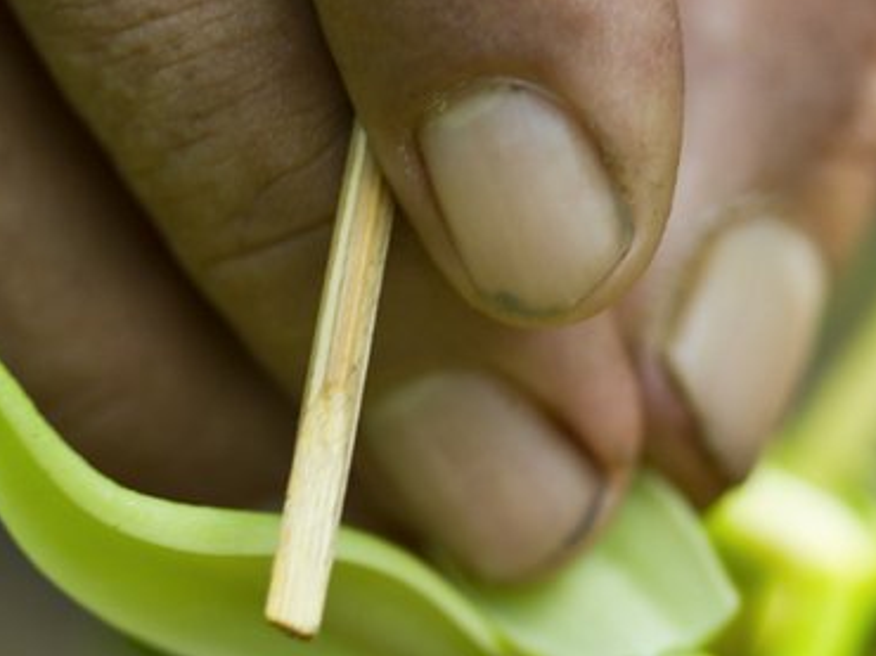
A grasp on the pointed wooden stick located at (332, 396) requires a jaw opening of about 0.1 inches.
